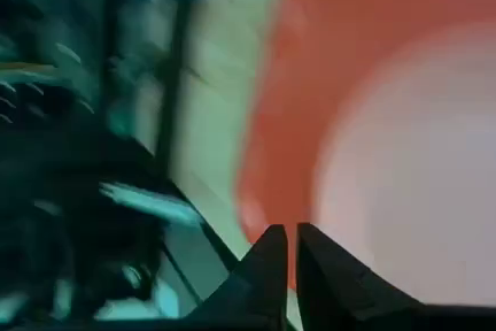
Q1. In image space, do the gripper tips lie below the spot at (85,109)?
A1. yes

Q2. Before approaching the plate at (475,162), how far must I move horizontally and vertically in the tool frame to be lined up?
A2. right: 0.134 m, down: 0.022 m

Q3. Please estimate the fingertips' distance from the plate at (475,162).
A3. 0.189 m

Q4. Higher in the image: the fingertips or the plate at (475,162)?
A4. the plate at (475,162)

